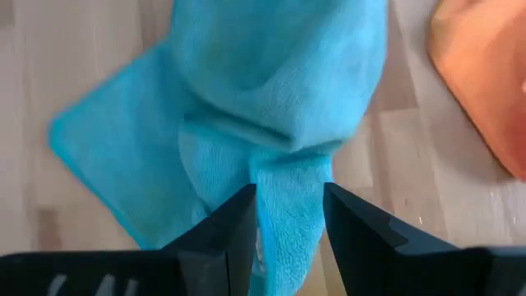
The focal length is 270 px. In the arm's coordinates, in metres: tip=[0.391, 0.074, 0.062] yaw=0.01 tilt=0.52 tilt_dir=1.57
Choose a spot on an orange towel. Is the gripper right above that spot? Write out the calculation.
Orange towel: at (477, 34)
Going straight down, the gripper lands at: (286, 193)
Error right in the picture ≈ 0.136 m
Error up in the picture ≈ 0.110 m
Picture right, in the arm's axes = (cos(yaw), sin(yaw)) = (cos(0.01), sin(0.01)) = (1.000, 0.010)
Picture up, in the arm's axes = (-sin(yaw), cos(yaw)) = (-0.010, 1.000)
Move = error right × picture right + error up × picture up = 0.136 × (1.000, 0.010) + 0.110 × (-0.010, 1.000) = (0.135, 0.111) m
Goal = tip + move = (0.391, 0.074) + (0.135, 0.111) = (0.526, 0.185) m
Length of the move = √(0.135² + 0.111²) = 0.175 m
Lined up (within 0.02 m)? 0.175 ≥ 0.02, so no
